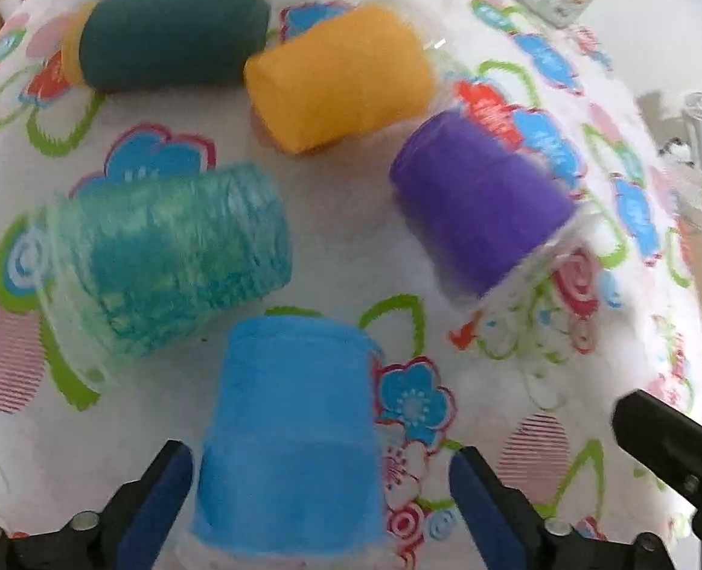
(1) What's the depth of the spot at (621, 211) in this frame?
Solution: 9.8 inches
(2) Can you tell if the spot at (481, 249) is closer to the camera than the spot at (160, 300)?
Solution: no
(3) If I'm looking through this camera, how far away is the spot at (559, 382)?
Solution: 7.5 inches
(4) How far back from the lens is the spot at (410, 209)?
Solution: 6.9 inches
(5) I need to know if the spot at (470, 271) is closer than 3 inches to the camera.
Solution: no
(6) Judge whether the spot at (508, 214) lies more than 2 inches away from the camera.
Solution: yes
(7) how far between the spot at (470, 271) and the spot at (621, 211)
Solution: 8.3 inches
